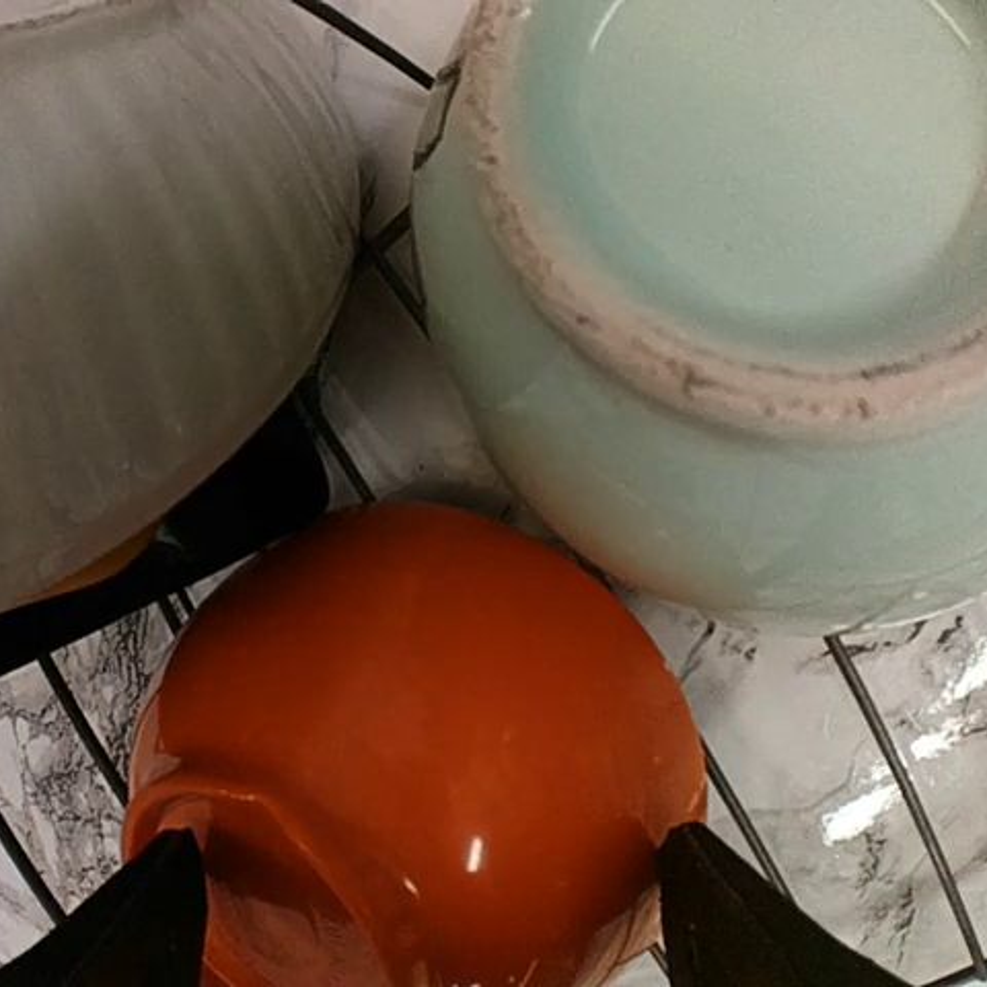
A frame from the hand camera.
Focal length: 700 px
[request] Under the convention that brightness falls off with distance from the lens in a depth image, which object shows up more brightly, the orange cup or the pale green mug?
[reply] the pale green mug
[request] If the centre marker had to be moved to sit on the pale green mug, should the marker go left or right?
[reply] right
[request] After trading the spots of the orange cup and the pale green mug, which way would the pale green mug have moved in the picture, left or right?
[reply] left
[request] Ranked by vertical place in the image, with rank 1 nearest the top edge, which of the pale green mug or the orange cup has the higher-numbered rank?
[reply] the orange cup
[request] If a sonar at the camera pinged, whose echo would come back first, the orange cup or the pale green mug?
[reply] the pale green mug
